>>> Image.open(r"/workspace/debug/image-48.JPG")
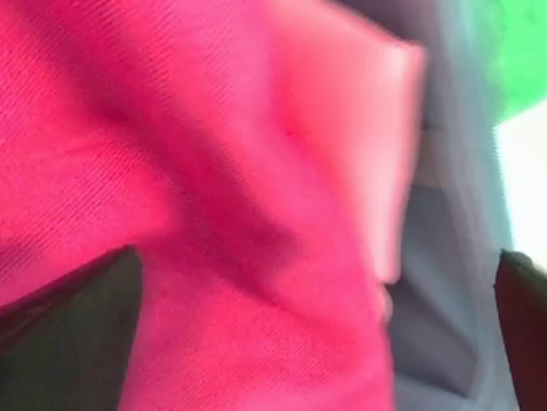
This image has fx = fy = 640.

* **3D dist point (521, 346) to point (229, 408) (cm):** 10.0
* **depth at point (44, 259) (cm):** 16.5
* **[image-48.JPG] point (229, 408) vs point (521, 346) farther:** point (229, 408)
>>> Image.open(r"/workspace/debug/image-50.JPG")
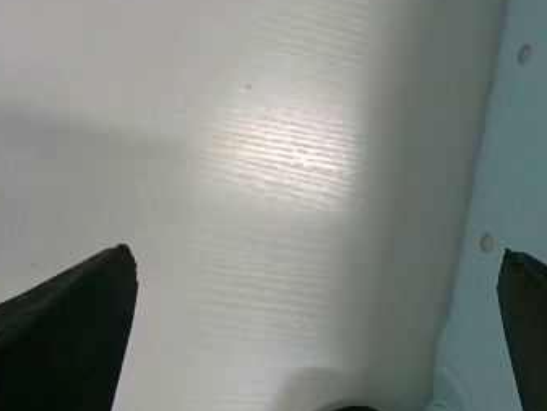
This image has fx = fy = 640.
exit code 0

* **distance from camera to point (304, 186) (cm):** 32.7
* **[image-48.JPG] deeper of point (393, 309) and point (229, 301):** point (393, 309)
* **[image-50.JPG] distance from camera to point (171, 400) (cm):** 32.6
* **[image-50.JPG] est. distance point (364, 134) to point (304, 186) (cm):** 4.2
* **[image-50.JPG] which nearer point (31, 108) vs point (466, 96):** point (31, 108)
